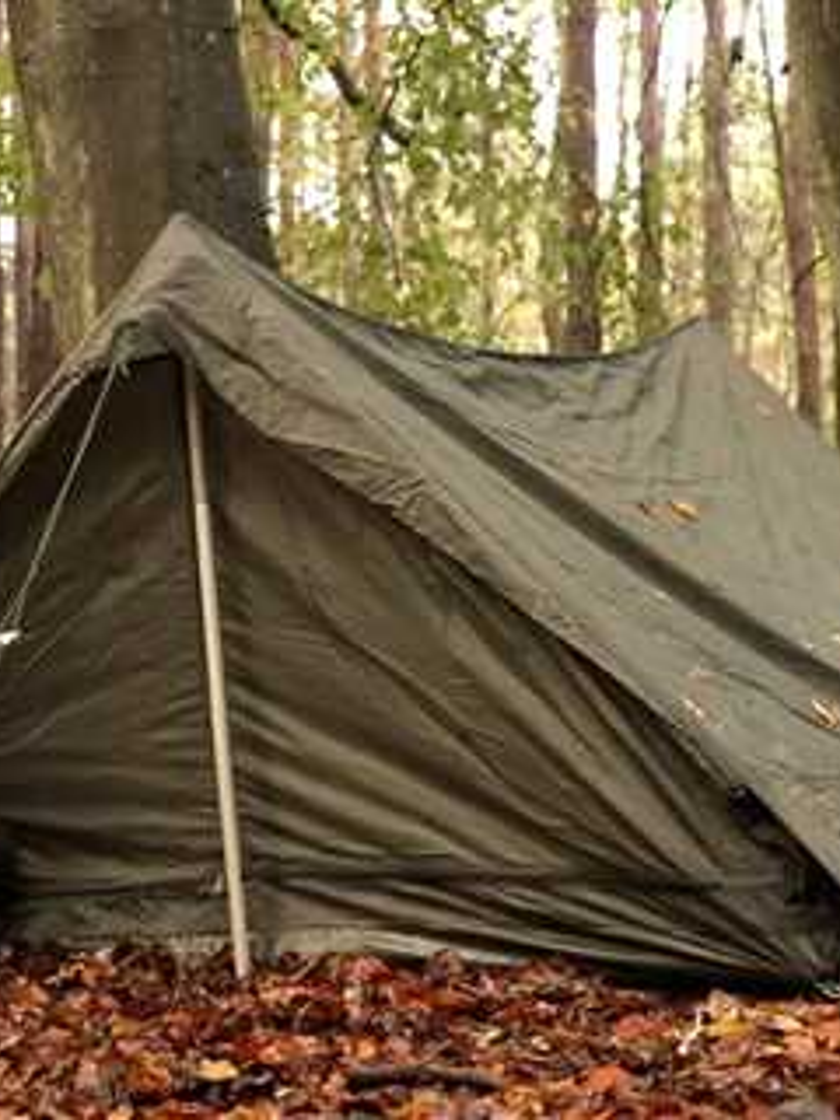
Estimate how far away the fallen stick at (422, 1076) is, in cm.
276.0
